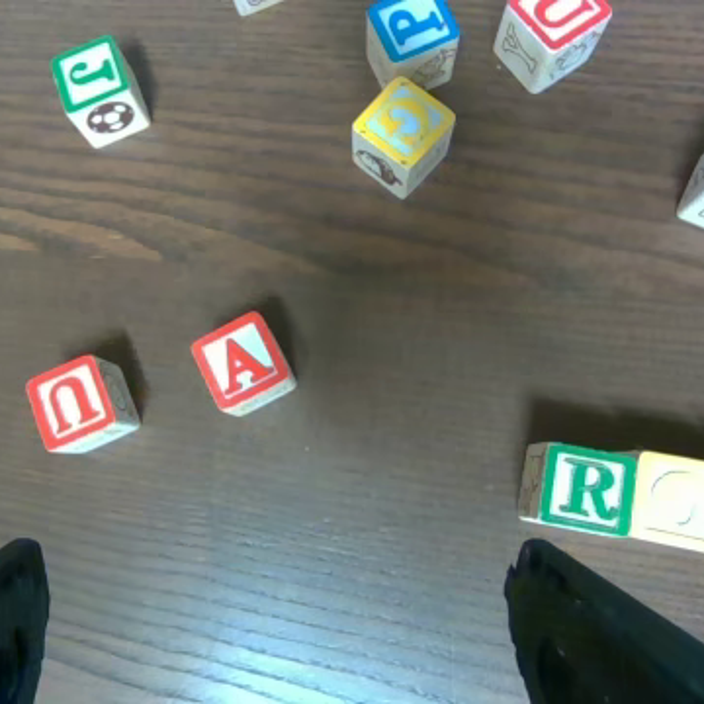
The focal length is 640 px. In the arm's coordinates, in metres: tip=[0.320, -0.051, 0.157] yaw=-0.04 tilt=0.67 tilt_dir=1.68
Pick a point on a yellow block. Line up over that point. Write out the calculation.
Yellow block: pixel (405, 124)
Where the gripper would land: (314, 519)
Offset right in the image ~ 0.038 m
Offset up in the image ~ 0.154 m
Image right, in the arm's axes = (cos(yaw), sin(yaw)) = (cos(-0.04), sin(-0.04)) = (0.999, -0.040)
Image up, in the arm's axes = (-sin(yaw), cos(yaw)) = (0.040, 0.999)
Move = offset right * image right + offset up * image up = 0.038 * (0.999, -0.040) + 0.154 * (0.040, 0.999) = (0.044, 0.152) m
New position = tip + move = (0.320, -0.051) + (0.044, 0.152) = (0.364, 0.101) m
Length of the move = sqrt(0.044**2 + 0.152**2) = 0.158 m
Lined up before moving (within 0.02 m)? 0.158 >= 0.02, so no
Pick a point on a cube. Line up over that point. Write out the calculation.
Cube: pixel (100, 96)
Where the gripper would land: (314, 519)
Offset right in the image ~ -0.090 m
Offset up in the image ~ 0.176 m
Image right, in the arm's axes = (cos(yaw), sin(yaw)) = (cos(-0.04), sin(-0.04)) = (0.999, -0.040)
Image up, in the arm's axes = (-sin(yaw), cos(yaw)) = (0.040, 0.999)
Move = offset right * image right + offset up * image up = -0.090 * (0.999, -0.040) + 0.176 * (0.040, 0.999) = (-0.083, 0.179) m
New position = tip + move = (0.320, -0.051) + (-0.083, 0.179) = (0.237, 0.128) m
Length of the move = sqrt((-0.083)**2 + 0.179**2) = 0.197 m
Lined up before moving (within 0.02 m)? 0.197 >= 0.02, so no
